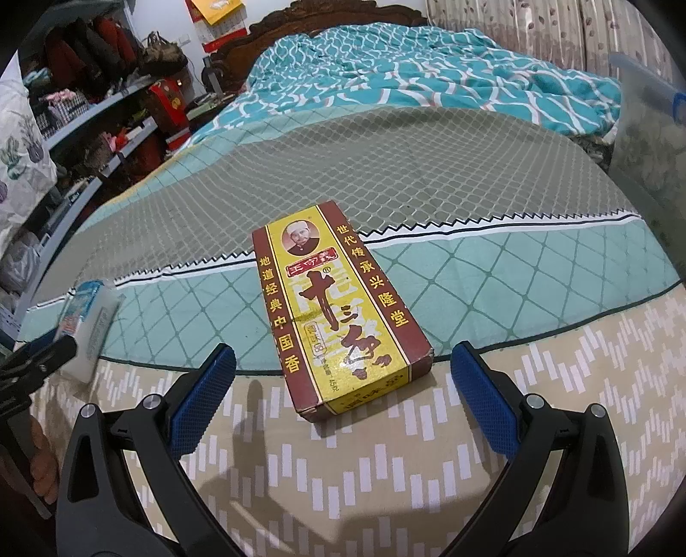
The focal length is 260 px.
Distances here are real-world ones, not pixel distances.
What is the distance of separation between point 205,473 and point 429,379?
0.410 feet

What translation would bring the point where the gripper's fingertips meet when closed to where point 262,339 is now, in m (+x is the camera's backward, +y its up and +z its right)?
(-0.013, 0.001, -0.047)

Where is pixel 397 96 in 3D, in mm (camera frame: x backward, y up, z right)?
(-351, 292, 88)

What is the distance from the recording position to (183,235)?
0.233 meters

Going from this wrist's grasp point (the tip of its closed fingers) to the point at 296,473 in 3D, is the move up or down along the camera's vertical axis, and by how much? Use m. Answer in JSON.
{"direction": "down", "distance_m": 0.052}

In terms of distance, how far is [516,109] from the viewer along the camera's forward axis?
30.3 centimetres

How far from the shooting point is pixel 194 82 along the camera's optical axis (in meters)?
1.482

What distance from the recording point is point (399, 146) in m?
0.259

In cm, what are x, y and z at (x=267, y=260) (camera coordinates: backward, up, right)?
(-14.6, 0.9, -4.3)

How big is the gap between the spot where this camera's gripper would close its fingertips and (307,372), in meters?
0.033

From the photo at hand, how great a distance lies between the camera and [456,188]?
19.8 centimetres

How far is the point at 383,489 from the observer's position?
83 millimetres

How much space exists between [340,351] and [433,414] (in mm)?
51

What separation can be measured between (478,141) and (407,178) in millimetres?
123

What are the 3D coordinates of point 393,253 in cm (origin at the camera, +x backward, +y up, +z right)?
(-16.4, 1.4, 3.2)

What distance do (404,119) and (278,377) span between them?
32.4 cm

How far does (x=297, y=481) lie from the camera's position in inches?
3.56

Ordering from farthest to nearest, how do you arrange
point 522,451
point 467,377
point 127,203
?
point 127,203 > point 467,377 > point 522,451

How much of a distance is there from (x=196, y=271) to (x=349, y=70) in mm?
1071

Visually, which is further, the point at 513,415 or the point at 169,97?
the point at 169,97

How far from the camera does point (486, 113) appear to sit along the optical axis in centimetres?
27.1

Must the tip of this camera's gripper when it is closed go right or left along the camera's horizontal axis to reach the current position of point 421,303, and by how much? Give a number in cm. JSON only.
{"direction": "right", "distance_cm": 4.1}

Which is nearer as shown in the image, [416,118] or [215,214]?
[215,214]

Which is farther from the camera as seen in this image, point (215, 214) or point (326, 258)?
point (215, 214)

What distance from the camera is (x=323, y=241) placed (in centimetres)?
14.6

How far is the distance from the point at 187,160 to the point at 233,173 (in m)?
0.202

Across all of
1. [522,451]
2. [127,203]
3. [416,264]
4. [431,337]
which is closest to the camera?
[522,451]
